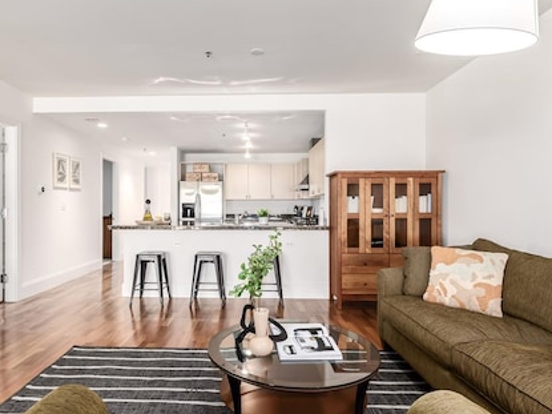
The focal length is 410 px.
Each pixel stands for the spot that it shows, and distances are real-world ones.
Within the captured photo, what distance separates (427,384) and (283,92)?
3.58 metres

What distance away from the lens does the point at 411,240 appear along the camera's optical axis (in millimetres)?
4917

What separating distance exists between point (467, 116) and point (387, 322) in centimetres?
234

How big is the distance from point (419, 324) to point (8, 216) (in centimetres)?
464

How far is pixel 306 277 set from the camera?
544 centimetres

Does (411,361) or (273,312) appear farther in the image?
(273,312)

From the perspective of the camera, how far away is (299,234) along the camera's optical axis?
5420 mm

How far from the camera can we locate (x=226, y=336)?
238 cm

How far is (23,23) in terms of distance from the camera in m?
3.03

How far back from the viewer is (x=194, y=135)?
6988 millimetres

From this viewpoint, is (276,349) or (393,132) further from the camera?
(393,132)

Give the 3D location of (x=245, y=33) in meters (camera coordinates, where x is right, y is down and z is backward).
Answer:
(-0.26, -1.42, -3.39)

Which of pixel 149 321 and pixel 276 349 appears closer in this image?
pixel 276 349

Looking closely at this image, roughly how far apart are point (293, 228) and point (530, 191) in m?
2.64

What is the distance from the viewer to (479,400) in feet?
6.99

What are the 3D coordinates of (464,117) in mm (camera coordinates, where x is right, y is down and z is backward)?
(1901, -907, -4436)

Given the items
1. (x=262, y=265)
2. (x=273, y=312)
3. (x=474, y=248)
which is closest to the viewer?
(x=262, y=265)

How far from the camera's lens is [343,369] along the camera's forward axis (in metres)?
1.98

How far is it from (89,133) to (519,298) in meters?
6.37

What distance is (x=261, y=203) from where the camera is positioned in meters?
9.09

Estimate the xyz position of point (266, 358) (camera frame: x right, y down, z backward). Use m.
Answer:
(-0.05, 0.76, -2.07)

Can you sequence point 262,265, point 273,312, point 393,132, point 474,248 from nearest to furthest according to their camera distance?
1. point 262,265
2. point 474,248
3. point 273,312
4. point 393,132

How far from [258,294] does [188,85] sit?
3352mm
